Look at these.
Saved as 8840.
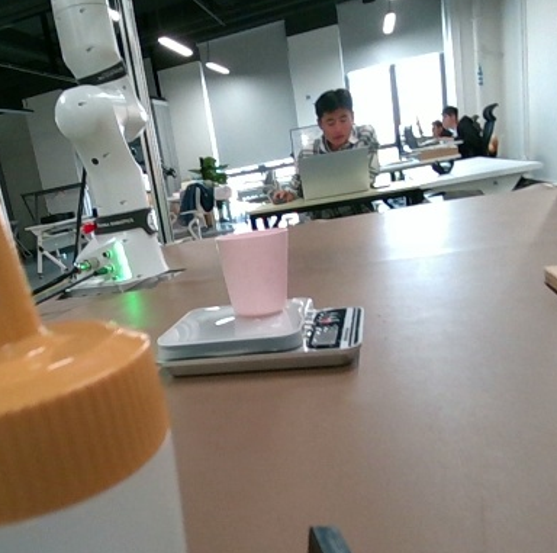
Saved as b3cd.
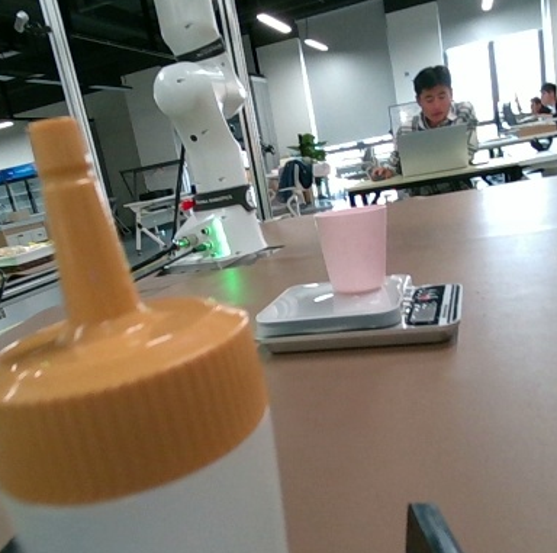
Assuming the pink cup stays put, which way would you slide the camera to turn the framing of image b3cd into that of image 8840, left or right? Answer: Right
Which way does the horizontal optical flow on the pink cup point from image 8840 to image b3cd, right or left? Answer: Right
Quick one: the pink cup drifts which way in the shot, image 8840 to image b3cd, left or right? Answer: Right
